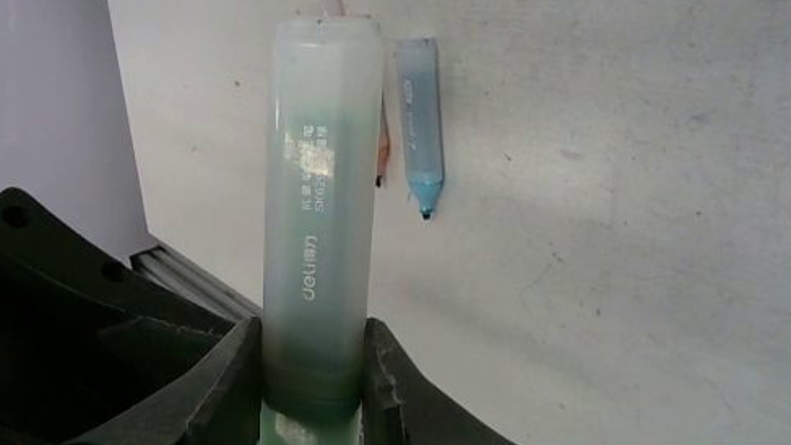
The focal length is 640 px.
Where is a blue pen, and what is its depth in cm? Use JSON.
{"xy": [414, 54], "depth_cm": 34.7}
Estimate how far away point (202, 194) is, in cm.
63.3
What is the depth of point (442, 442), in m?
0.08
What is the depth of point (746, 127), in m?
0.24
